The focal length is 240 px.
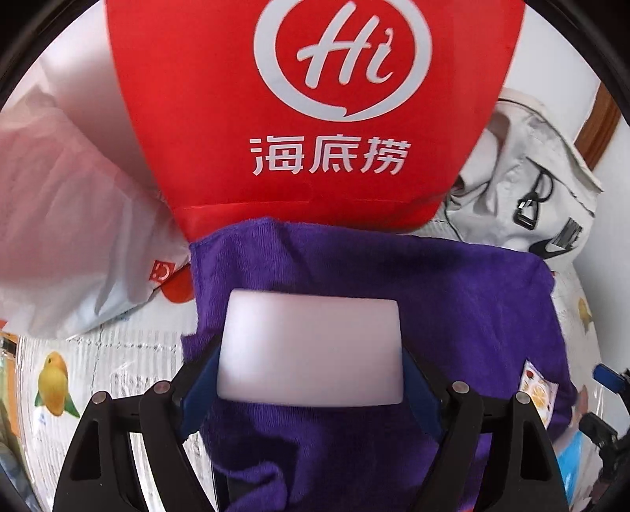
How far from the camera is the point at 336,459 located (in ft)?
0.383

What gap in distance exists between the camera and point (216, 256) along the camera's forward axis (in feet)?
0.483

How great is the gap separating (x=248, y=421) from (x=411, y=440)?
0.350ft

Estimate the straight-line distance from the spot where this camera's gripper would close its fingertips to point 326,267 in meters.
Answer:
0.054

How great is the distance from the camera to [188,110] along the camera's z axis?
8.8 cm

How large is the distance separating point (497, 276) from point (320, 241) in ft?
0.631

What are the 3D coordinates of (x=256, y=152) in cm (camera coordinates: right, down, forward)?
(-3.0, -6.7, 12.0)

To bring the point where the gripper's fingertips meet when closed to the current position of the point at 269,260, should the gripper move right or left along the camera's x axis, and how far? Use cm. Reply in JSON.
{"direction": "left", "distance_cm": 2.5}

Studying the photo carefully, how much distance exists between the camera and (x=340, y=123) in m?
0.110

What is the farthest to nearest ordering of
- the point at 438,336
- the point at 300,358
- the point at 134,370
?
the point at 438,336 → the point at 134,370 → the point at 300,358

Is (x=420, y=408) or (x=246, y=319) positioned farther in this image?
(x=246, y=319)

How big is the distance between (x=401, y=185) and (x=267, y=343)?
5.40 inches

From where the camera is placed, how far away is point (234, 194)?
0.477ft

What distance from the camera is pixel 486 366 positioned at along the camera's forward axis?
15.8cm

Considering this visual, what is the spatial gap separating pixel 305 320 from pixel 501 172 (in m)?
0.217

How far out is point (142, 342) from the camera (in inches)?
5.82

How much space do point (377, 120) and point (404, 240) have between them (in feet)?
0.306

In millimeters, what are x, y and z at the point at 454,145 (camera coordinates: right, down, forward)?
(100, -89, 129)

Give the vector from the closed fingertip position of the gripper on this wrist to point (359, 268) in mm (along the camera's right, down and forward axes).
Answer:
(36, -38, 43)

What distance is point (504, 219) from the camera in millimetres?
174

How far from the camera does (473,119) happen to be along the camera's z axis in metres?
0.108

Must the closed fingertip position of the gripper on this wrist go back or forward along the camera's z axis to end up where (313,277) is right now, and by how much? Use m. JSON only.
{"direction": "forward", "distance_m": 0.033}

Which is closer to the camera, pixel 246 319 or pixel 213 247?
pixel 246 319

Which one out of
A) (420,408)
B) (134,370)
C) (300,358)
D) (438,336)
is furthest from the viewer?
(438,336)

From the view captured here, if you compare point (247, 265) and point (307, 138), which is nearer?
point (307, 138)

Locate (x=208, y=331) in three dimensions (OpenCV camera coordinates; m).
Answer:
(-0.055, 0.031, 0.118)

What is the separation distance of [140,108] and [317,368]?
0.508ft
